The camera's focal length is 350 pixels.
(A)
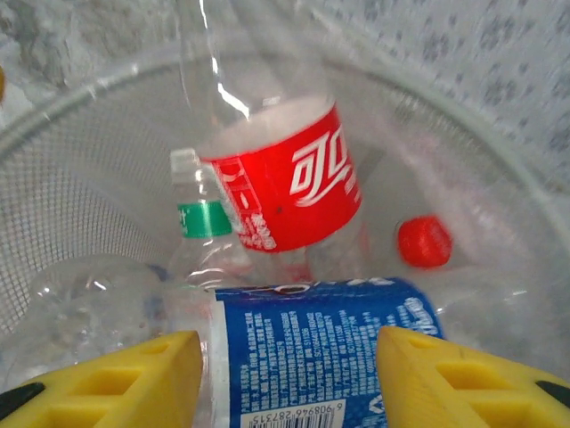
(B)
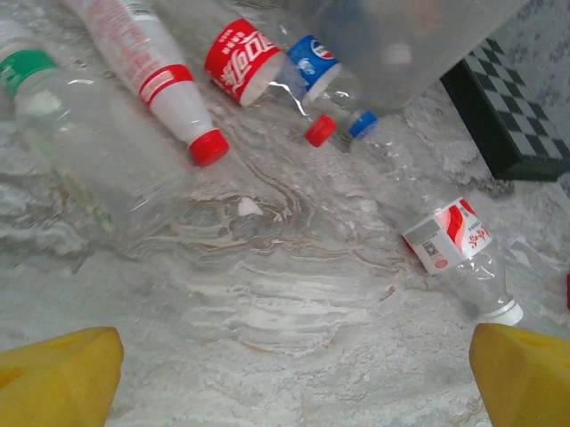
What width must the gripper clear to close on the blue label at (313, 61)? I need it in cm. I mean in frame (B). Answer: 4.2
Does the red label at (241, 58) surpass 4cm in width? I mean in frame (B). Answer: yes
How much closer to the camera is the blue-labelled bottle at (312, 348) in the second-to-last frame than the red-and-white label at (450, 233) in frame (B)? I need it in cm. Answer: 19.7
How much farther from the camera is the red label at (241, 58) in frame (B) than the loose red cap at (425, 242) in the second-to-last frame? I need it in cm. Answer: 11.0
